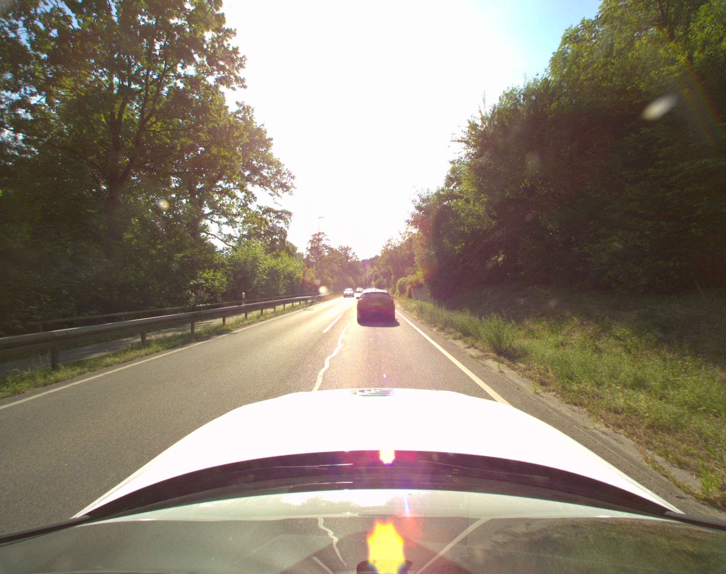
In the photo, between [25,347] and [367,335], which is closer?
[25,347]

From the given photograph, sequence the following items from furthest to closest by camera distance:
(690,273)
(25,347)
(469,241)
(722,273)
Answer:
1. (469,241)
2. (690,273)
3. (722,273)
4. (25,347)

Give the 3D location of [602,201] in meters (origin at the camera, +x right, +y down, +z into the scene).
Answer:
(5.60, -1.99, 6.48)

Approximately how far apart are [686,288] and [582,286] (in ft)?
8.30

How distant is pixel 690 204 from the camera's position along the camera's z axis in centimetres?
494

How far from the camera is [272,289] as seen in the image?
26290mm

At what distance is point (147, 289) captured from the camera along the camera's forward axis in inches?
475

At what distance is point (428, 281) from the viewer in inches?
780

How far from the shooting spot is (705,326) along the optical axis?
4275 mm

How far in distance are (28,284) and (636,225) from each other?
50.0ft

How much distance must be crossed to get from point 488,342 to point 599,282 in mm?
4182

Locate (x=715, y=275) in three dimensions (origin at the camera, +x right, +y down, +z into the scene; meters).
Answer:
(7.03, -0.19, 5.49)

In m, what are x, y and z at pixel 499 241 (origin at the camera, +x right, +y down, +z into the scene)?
(5.53, -1.82, 11.44)

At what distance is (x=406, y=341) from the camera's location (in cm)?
784

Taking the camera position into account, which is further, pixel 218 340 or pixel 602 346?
pixel 218 340

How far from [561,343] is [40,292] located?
13.4 meters

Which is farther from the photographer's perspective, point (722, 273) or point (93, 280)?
point (93, 280)

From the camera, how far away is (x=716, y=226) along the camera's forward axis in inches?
221

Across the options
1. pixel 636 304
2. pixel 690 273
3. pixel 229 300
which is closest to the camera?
pixel 636 304

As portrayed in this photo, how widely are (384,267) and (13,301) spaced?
175ft

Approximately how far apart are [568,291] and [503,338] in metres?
4.08

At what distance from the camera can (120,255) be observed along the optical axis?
1197 centimetres

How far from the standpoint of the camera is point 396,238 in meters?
57.1
